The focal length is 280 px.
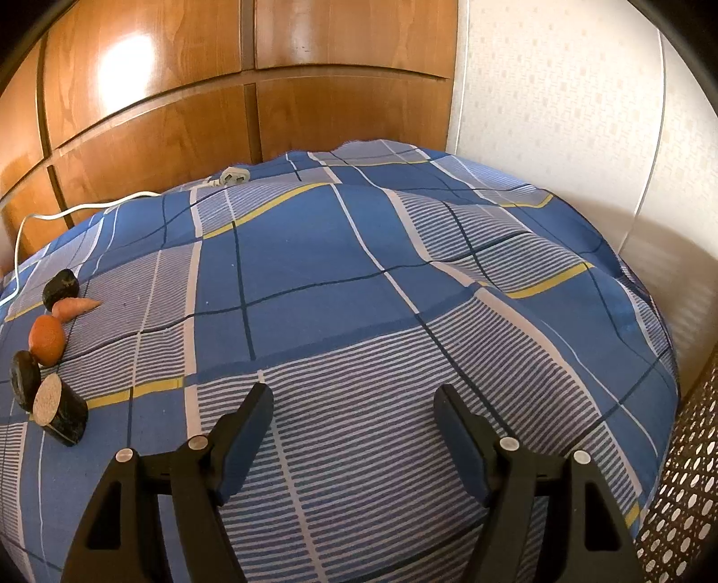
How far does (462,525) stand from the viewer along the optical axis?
76mm

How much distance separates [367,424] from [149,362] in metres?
0.128

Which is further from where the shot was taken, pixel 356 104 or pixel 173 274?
pixel 356 104

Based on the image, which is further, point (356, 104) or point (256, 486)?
point (356, 104)

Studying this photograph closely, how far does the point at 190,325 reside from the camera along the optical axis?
0.150 m

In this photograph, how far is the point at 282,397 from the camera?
0.397ft

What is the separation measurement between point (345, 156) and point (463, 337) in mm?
379

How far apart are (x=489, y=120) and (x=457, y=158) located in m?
0.135

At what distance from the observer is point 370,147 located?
416 mm

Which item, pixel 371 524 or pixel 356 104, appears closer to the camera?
pixel 371 524

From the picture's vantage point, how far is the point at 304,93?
339 millimetres

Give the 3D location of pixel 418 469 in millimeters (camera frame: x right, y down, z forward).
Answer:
(26, 64, 97)

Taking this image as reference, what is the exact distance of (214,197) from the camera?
0.763 ft

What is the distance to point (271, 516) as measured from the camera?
0.080m

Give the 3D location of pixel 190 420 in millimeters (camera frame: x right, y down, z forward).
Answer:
(-77, 51, 107)

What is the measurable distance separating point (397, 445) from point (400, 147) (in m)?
0.469

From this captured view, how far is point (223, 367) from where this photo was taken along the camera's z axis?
5.13 inches

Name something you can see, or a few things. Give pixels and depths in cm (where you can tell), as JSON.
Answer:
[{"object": "plug", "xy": [231, 176], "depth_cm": 28.5}, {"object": "orange fruit", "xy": [46, 339]}, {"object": "dark fruit", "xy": [61, 284]}, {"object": "cut cylinder", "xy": [61, 415]}]
